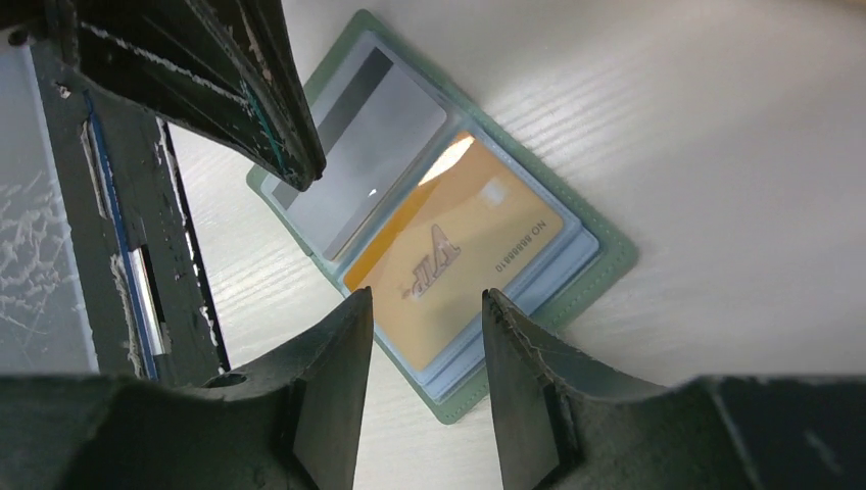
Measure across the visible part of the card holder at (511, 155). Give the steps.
True size: about 10.4 cm
Edges: (333, 286), (505, 130)
Size in pixels = sqrt((505 - 333)^2 + (286 - 130)^2) = 232 px
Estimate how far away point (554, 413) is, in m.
0.06
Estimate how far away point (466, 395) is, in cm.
17.6
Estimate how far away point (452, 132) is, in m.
0.17
